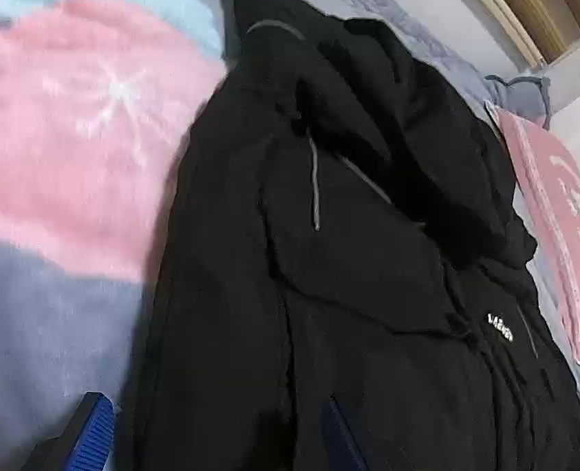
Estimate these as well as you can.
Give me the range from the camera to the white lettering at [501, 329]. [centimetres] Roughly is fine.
36 centimetres
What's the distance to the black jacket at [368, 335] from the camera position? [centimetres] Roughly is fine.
19 centimetres
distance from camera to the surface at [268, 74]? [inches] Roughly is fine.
10 inches
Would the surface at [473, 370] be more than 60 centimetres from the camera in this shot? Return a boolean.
false
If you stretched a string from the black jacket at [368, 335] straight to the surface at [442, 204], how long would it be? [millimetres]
166 millimetres
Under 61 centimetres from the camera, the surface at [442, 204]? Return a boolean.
true
